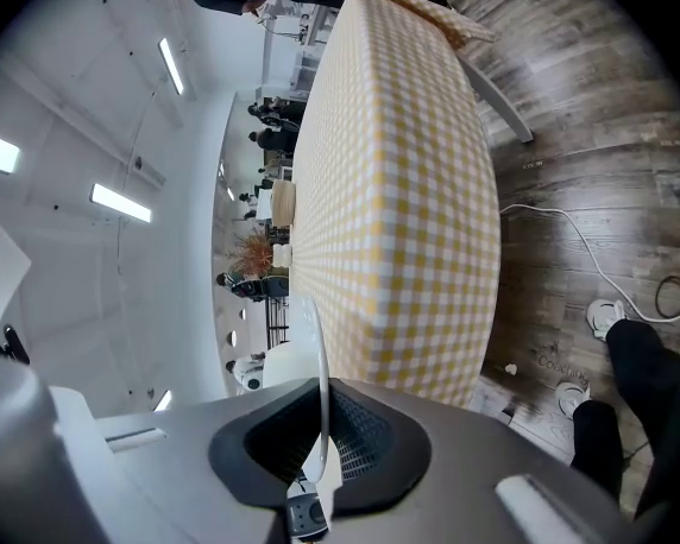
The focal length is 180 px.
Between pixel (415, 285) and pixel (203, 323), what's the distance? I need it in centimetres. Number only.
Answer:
426.3
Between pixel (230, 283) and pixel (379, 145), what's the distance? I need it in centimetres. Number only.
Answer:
244.8
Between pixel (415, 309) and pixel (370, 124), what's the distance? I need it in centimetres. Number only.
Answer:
16.6
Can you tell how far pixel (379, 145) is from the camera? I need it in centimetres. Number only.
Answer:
13.2
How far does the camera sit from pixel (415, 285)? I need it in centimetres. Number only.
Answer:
14.1
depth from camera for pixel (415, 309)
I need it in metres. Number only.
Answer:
0.142
